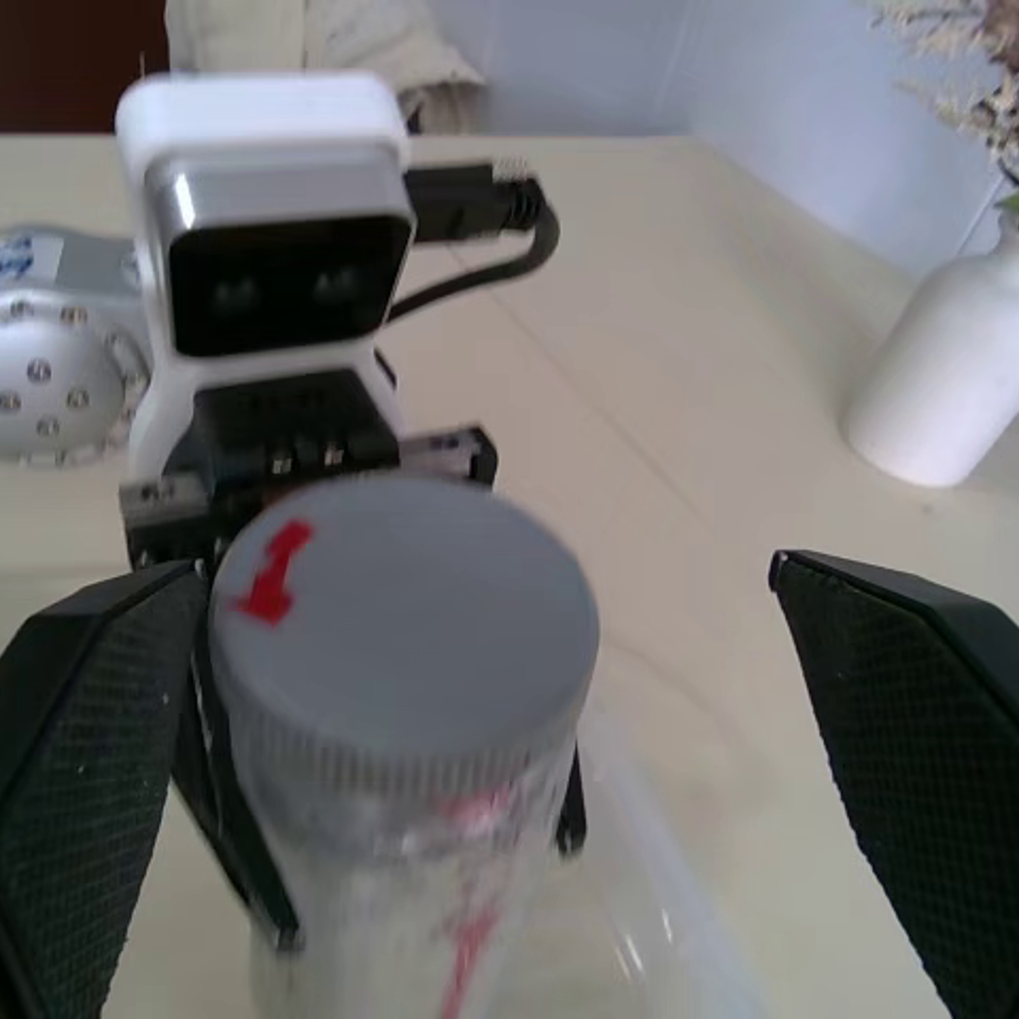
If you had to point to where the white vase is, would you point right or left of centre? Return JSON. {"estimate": "right"}
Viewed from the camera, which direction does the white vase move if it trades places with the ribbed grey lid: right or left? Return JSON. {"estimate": "left"}
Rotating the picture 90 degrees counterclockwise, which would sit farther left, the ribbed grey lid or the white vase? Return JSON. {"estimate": "the white vase"}
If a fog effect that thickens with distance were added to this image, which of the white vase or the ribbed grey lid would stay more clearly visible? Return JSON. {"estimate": "the ribbed grey lid"}
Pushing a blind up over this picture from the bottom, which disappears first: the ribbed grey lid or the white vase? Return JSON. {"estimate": "the ribbed grey lid"}
